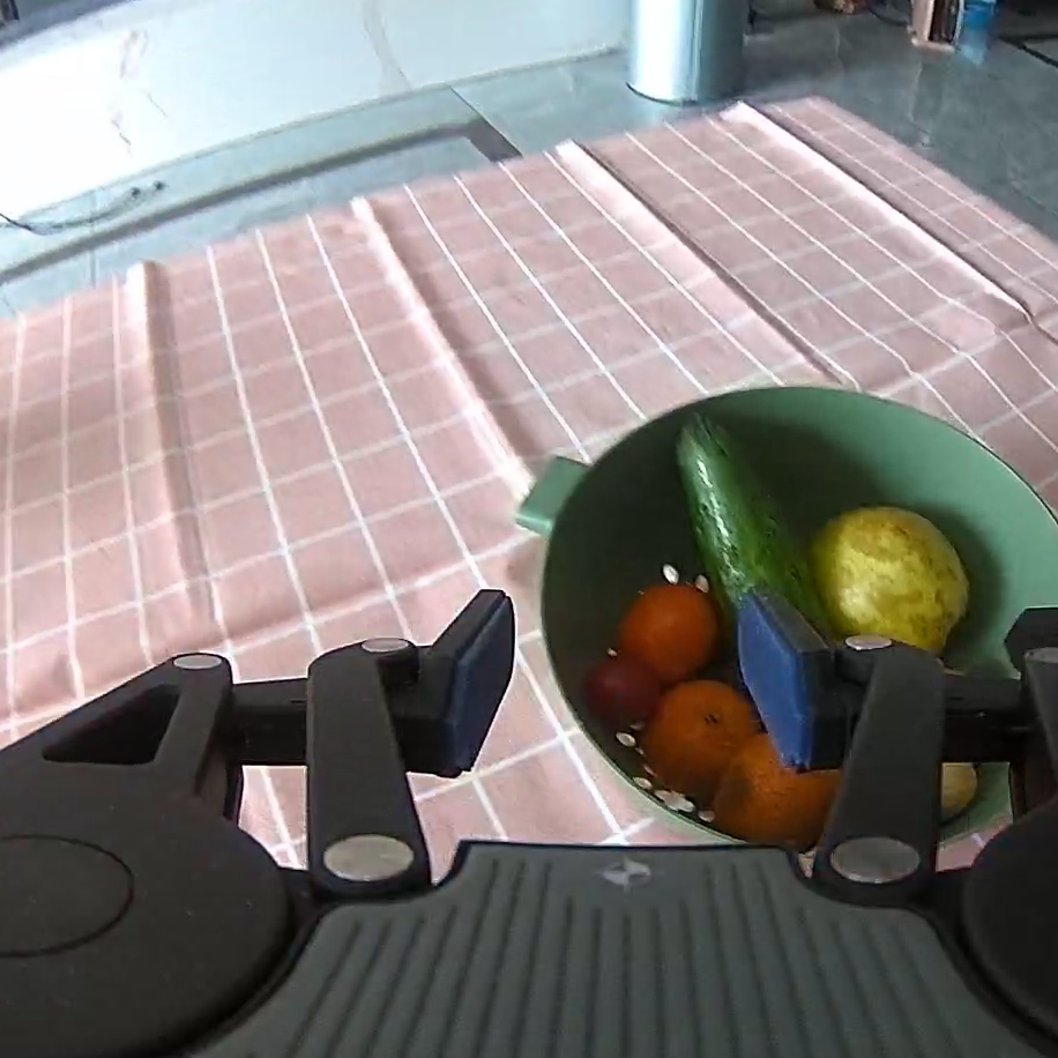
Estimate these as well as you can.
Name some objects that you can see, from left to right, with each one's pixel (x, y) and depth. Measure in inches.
orange fruit: [672, 630], 12.2 in
orange fruit: [697, 728], 11.2 in
green cucumber: [745, 544], 12.2 in
orange fruit: [758, 799], 9.9 in

